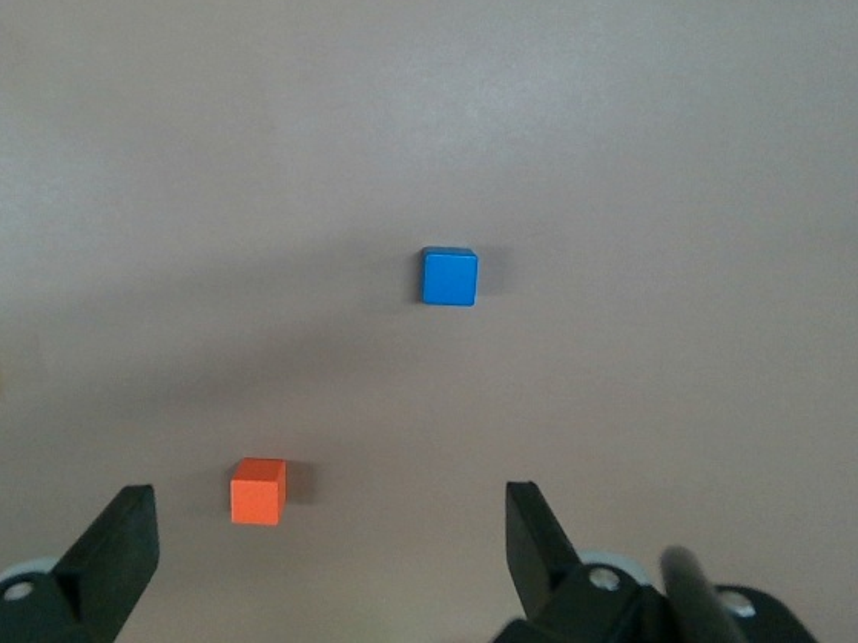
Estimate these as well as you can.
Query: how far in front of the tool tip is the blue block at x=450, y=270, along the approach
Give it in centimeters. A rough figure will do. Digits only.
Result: 40
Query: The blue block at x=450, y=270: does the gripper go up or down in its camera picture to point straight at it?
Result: up
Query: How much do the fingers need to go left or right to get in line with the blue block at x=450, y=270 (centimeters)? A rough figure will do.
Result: 9 right
